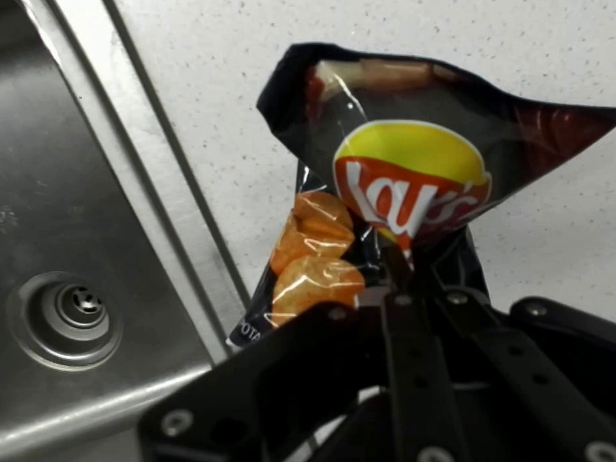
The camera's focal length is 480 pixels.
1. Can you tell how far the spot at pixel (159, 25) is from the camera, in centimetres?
30.1 centimetres
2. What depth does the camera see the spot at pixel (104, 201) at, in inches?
18.4 inches
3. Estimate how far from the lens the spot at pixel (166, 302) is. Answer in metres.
0.501 metres
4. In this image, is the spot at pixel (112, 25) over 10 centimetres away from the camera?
yes
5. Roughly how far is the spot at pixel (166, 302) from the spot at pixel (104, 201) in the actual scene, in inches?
4.7 inches
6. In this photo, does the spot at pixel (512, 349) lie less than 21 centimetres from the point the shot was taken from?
yes
